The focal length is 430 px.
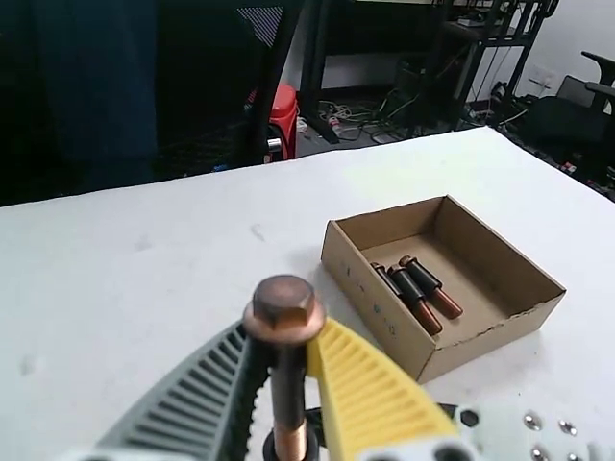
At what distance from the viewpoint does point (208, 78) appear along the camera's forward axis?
66.6 centimetres

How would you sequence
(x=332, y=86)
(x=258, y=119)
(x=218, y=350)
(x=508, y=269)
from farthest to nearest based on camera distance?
(x=332, y=86) > (x=258, y=119) > (x=508, y=269) > (x=218, y=350)

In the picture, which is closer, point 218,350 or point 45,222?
point 218,350

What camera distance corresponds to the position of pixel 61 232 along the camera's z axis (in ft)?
1.41

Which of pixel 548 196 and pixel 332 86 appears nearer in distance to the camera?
pixel 548 196

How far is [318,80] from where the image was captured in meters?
2.54

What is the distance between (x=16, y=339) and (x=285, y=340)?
1.026 feet

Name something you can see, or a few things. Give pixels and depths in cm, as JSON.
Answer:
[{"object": "box", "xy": [375, 289], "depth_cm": 35.0}, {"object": "copper bolt", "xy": [285, 365], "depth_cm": 11.7}]

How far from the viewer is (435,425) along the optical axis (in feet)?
0.27

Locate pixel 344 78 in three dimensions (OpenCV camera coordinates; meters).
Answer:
(0.228, -0.981, 2.762)

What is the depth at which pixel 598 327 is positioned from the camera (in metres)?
0.41

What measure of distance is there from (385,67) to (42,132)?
8.727 ft

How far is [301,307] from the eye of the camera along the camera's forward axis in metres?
0.11

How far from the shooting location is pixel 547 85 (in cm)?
251.5

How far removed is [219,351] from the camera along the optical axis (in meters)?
0.10

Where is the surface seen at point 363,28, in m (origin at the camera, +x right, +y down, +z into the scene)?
(0.316, -1.170, 2.493)

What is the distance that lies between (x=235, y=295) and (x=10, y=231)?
0.773ft

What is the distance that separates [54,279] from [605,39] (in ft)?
8.79
